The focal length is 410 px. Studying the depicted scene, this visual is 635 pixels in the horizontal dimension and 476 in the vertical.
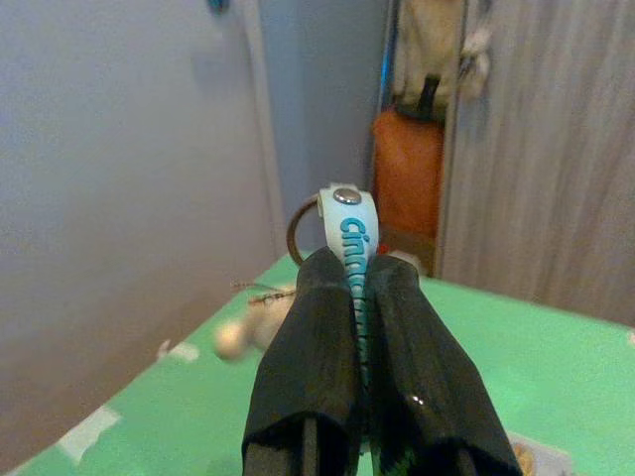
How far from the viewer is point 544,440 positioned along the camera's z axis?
32.0 centimetres

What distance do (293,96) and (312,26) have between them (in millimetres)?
153

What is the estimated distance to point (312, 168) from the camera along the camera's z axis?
38.70 inches

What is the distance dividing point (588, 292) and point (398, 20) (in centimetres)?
77.0

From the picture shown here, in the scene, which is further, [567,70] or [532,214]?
[532,214]

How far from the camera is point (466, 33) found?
0.724 meters

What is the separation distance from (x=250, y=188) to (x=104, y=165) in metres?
0.302

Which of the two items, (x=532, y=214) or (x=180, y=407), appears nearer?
(x=180, y=407)

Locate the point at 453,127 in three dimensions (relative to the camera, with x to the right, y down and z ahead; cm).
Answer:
(26.9, -22.5, 81.1)

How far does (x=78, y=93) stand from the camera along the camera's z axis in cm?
58.6

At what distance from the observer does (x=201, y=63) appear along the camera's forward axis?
71.8 cm

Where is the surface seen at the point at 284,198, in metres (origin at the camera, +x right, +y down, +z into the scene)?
(-0.083, -0.095, 0.948)

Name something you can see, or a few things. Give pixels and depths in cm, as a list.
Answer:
- key strap (351,248): 9.3 cm

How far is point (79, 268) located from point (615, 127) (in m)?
0.894

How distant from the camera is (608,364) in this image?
390mm

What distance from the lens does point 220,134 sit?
0.791 metres

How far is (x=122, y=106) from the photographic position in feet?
2.087

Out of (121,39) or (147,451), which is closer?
(147,451)
